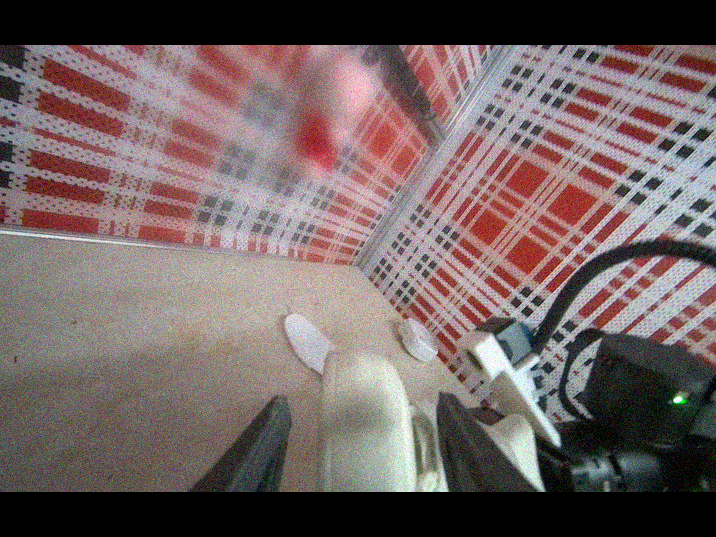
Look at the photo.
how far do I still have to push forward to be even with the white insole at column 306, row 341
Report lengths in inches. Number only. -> 10.3
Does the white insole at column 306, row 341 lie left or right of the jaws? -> left
